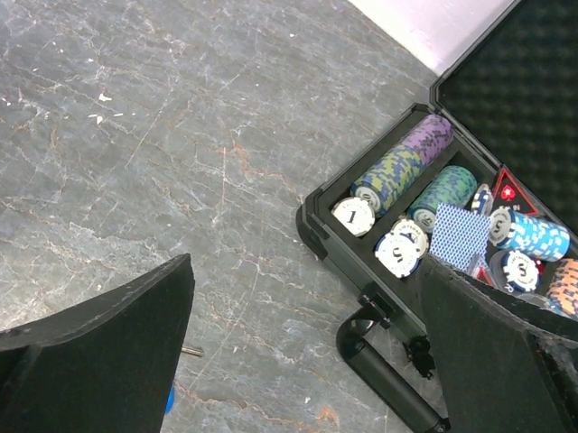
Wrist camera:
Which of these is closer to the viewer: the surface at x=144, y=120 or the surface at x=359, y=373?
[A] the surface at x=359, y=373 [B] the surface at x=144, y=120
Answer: A
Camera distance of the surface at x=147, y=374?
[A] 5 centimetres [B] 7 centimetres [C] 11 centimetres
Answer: C
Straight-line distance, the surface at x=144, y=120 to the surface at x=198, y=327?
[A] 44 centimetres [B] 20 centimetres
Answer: B
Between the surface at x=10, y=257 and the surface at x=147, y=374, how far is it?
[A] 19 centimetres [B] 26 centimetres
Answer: B
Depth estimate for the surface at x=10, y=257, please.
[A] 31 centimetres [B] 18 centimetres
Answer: A
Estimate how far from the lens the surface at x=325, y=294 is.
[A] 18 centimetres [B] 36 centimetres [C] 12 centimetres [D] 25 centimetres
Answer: B
